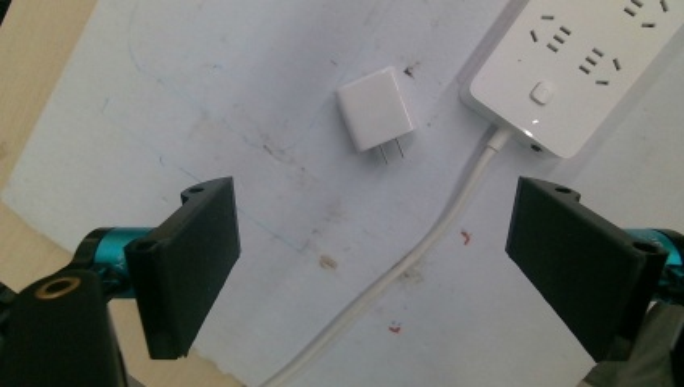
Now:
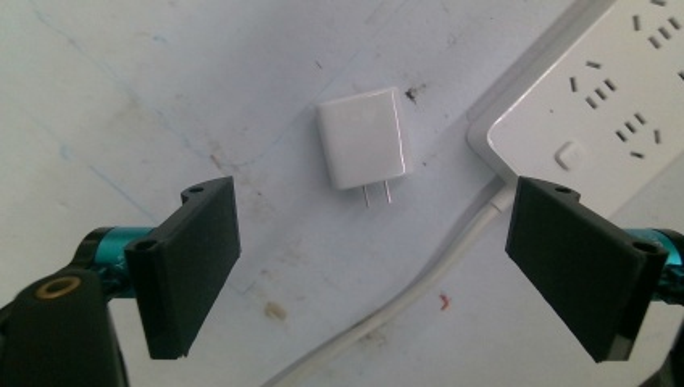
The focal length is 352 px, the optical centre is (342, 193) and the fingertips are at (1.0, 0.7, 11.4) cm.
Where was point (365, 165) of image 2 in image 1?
[378, 129]
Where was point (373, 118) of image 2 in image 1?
[379, 93]
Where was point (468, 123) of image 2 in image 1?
[459, 85]
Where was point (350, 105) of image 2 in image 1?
[360, 86]
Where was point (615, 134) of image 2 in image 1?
[578, 69]
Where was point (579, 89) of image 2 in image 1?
[540, 39]
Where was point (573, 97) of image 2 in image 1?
[536, 46]
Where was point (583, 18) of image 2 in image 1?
out of view
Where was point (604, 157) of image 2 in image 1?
[572, 89]
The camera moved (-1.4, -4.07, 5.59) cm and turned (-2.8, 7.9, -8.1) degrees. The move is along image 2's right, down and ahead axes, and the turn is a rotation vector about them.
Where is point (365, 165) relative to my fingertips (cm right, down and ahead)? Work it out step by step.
In image 1: (378, 129)
Lens distortion: small
With the camera's turn undone = (378, 129) rotated by (2.8, -7.9, 8.1) degrees = (340, 114)
Disparity in y = 114 − 165 = -51 px
Pixels from centre = 114 − 193 = -79 px
Depth = (focal length × move down − pixels from centre × move ahead) / disparity = (352 × (-4.07) − (-79) × 5.59) / (-51) = (-1432.64 − (-441.61)) / (-51) = -991.03 / (-51) = 19.4 cm
Right of the camera = (x − centre x) × depth / focal length = (365 − 342) × 19.4 / 352 = 1.3 cm
Down from the camera = (y − centre y) × depth / focal length = (165 − 193) × 19.4 / 352 = -1.5 cm
From the fingertips = (right, down, depth) − fingertips = (1.3, -1.5, 19.4) − (1.0, 0.7, 11.4) = (0.3, -2.2, 8.0) cm
Between the fingers? no
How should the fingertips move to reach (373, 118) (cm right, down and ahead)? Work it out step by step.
In image 1: (379, 93)
Lens distortion: small
With the camera's turn undone = (379, 93) rotated by (2.8, -7.9, 8.1) degrees = (346, 78)
Disparity in y = 78 − 118 = -40 px
Pixels from centre = 78 − 193 = -115 px
Depth = (focal length × move down − pixels from centre × move ahead) / disparity = (352 × (-4.07) − (-115) × 5.59) / (-40) = (-1432.64 − (-642.85)) / (-40) = -789.79 / (-40) = 19.7 cm
Right of the camera = (x − centre x) × depth / focal length = (373 − 342) × 19.7 / 352 = 1.7 cm
Down from the camera = (y − centre y) × depth / focal length = (118 − 193) × 19.7 / 352 = -4.2 cm
From the fingertips = (right, down, depth) − fingertips = (1.7, -4.2, 19.7) − (1.0, 0.7, 11.4) = (0.7, -4.9, 8.3) cm
Between the fingers? no
